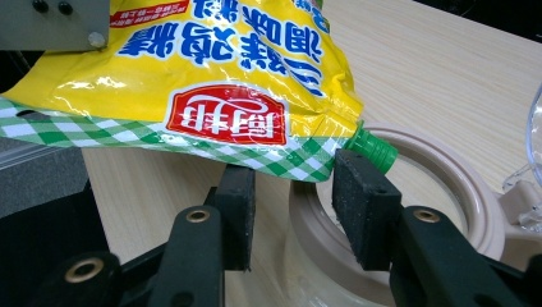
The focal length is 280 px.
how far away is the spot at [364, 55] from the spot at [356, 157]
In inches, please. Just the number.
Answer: 13.2
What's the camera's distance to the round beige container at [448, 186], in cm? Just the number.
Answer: 12.0
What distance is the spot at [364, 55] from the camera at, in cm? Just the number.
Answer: 37.6
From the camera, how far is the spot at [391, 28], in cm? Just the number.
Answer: 43.8
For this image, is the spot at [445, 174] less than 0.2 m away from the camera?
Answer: Yes.
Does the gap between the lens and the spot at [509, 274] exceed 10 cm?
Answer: No.
